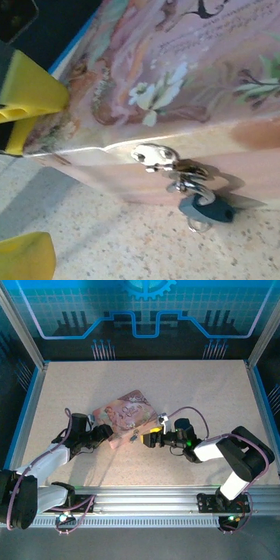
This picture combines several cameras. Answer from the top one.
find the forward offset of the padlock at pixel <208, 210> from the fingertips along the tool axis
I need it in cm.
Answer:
5.8 centimeters.
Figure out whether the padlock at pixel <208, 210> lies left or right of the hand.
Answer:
Right.
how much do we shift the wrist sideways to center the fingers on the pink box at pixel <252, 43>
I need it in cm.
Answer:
2.6 centimeters right.
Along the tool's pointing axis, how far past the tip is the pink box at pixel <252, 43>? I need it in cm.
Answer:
4.6 centimeters.
